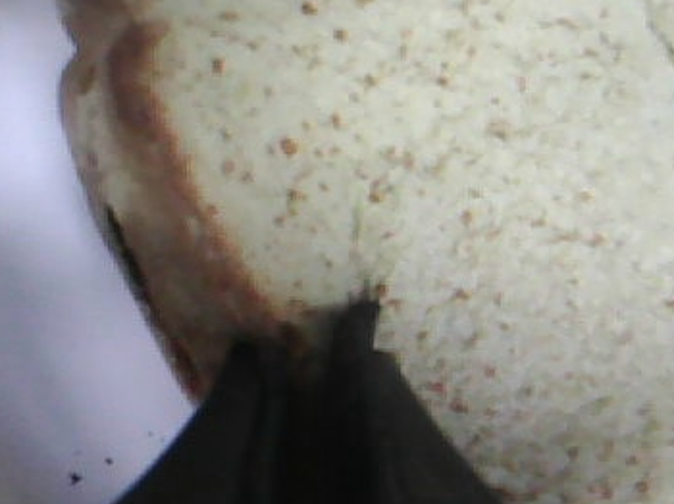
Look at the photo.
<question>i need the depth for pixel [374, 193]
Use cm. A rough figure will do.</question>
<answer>13 centimeters</answer>
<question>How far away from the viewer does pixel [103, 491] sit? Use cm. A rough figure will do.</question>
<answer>15 centimeters</answer>
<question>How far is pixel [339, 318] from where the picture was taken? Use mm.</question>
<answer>126 millimeters</answer>
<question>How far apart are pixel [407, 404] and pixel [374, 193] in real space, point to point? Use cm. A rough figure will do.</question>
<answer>3 centimeters</answer>
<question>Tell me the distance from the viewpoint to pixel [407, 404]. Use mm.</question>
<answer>107 millimeters</answer>
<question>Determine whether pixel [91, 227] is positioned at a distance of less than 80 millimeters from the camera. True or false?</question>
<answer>False</answer>
